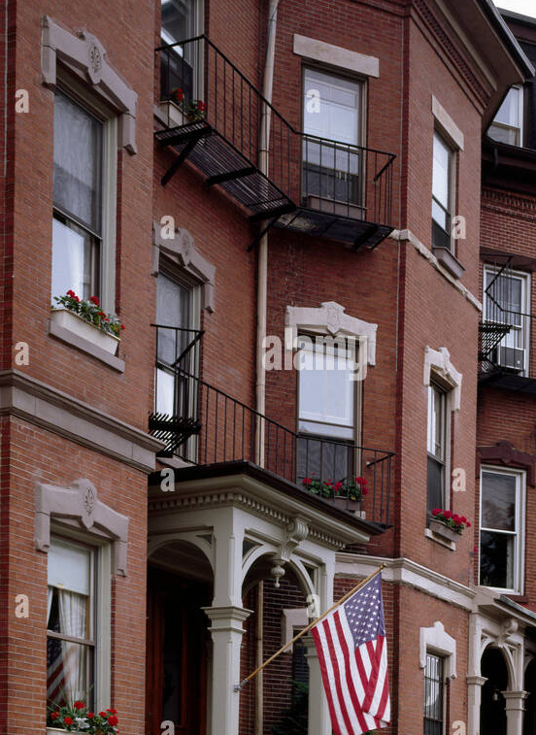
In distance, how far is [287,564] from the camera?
17913 mm

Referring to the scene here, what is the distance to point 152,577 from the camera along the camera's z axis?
60.2ft

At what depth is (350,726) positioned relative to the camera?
16068 millimetres

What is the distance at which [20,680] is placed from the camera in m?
12.8

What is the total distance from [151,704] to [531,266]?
13337mm

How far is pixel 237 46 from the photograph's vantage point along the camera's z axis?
66.6 feet

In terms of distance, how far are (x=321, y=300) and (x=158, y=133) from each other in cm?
458

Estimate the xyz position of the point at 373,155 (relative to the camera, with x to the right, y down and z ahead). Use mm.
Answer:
(1452, -2914, 22015)

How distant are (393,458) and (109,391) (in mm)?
7311

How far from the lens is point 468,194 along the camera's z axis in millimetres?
25011

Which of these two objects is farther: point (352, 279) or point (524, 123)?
point (524, 123)

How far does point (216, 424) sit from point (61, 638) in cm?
540

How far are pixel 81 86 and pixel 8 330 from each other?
2800 mm

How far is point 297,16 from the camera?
21.6 meters

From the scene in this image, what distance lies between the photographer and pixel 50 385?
13614 millimetres

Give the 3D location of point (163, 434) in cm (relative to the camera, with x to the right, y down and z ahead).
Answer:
(-113, 72, 1726)

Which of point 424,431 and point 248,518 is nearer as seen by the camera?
point 248,518

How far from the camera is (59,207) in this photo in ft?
47.7

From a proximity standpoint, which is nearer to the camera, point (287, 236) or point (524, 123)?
point (287, 236)

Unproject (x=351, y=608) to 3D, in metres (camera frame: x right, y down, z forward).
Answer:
(0.87, 2.50, 16.48)

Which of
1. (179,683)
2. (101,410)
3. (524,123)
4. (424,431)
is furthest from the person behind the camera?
(524,123)

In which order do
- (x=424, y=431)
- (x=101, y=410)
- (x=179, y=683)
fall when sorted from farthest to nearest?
(x=424, y=431) > (x=179, y=683) > (x=101, y=410)

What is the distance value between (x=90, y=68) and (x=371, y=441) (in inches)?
327
